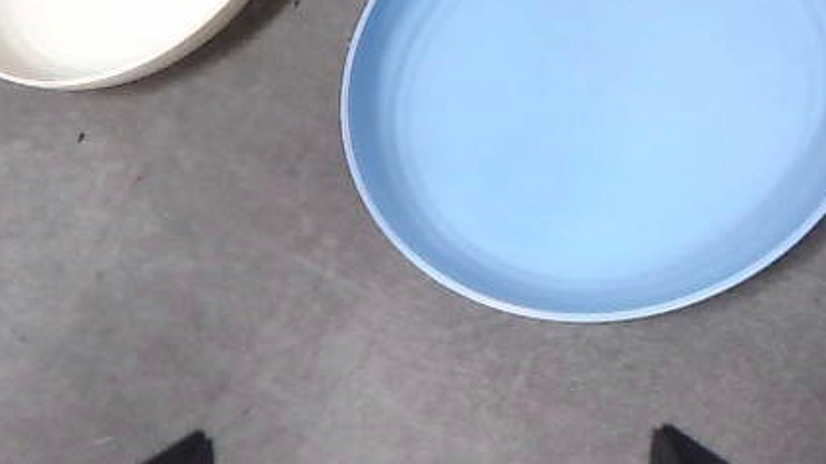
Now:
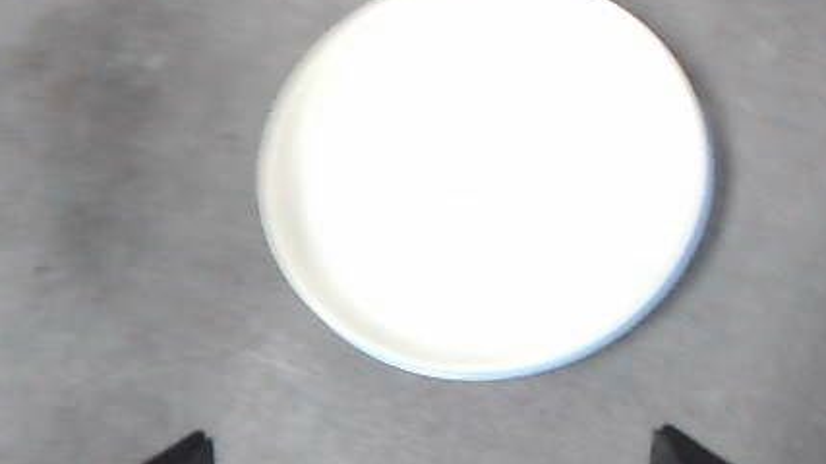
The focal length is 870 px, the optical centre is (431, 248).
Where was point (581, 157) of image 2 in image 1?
[718, 61]
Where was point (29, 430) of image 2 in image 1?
[56, 314]
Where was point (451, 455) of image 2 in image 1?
[516, 405]
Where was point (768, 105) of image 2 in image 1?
out of view
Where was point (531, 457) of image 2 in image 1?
[611, 420]
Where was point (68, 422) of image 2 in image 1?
[97, 310]
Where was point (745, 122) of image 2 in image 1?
out of view
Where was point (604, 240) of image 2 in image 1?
[735, 168]
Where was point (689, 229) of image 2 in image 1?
out of view
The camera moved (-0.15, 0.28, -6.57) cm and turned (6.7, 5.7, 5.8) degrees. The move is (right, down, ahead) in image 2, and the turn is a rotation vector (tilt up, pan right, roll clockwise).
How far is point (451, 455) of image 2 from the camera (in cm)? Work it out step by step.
Match in image 1: (516, 405)
Lens distortion: small
With the camera's turn undone = (516, 405) rotated by (-6.7, -5.7, -5.8) degrees = (451, 506)
Parallax in y = 506 - 455 = 51 px
Pixels from centre = 506 - 248 = 258 px
Depth = (focal length × move down - pixels from centre × move ahead) / parallax = (870 × 0.28 - 258 × (-6.57)) / 51 = (243.6 - (-1695.06)) / 51 = 1938.66 / 51 = 38.0 cm
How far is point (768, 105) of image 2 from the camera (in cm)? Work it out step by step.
Match in image 1: out of view, so can't triangulate
Depth ≈ 41.4 cm
